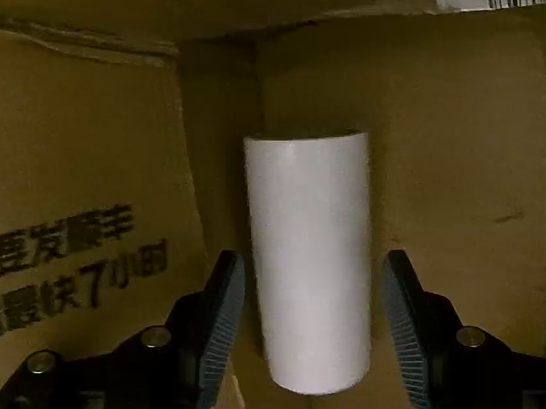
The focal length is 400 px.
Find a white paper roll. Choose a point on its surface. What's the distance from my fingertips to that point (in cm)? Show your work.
Where the fingertips would meet: at (308, 257), depth ≈ 12.9 cm
White paper roll: at (306, 187), depth ≈ 13.1 cm
Ahead = object depth − fingertip depth = 13.1 − 12.9 = 0.2 cm
Right of the fingertips ≈ -0.1 cm
Down from the fingertips ≈ -2.3 cm
Distance = √(ahead² + right² + down²) = √(0.2² + (-0.1)² + (-2.3)²) = 2.3 cm
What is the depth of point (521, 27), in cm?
12.6
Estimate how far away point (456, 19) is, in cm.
13.6
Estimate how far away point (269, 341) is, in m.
0.147
